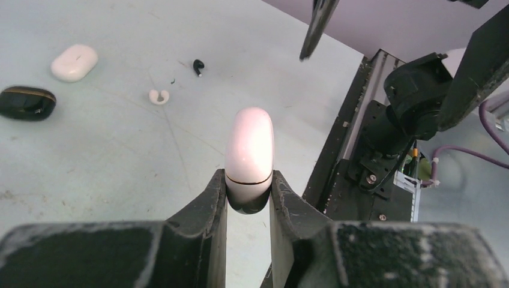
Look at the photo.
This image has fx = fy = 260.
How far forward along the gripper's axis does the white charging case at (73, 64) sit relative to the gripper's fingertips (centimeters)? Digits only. 21.9
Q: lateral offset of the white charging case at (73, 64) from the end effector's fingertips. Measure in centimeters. left by 24.1
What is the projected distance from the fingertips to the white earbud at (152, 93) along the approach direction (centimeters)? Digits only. 20.5
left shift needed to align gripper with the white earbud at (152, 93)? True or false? True.
